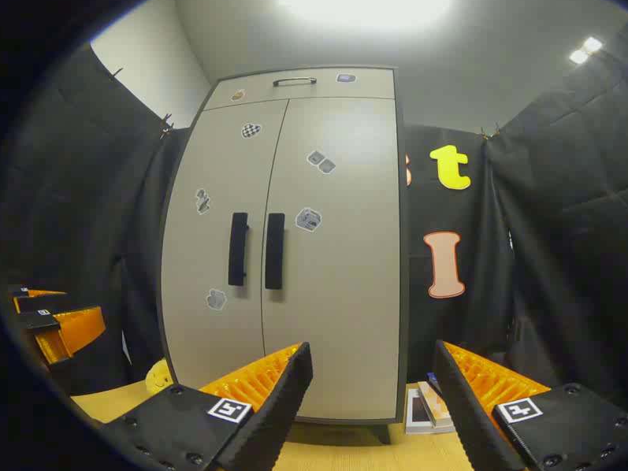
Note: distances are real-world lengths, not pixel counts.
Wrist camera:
> For the log: distance between the spot at (332, 390) and the spot at (516, 281)?
That's roughly 37.1 inches.
> How much farther from the viewer is the spot at (445, 150) than the spot at (354, 170)?
Roughly 24.6 inches farther from the camera.
> From where this photo was taken, how far away is the spot at (332, 390)?
About 16.0 inches from the camera.
> What's the range from the camera to the spot at (516, 281)?
Somewhere near 32.2 inches.
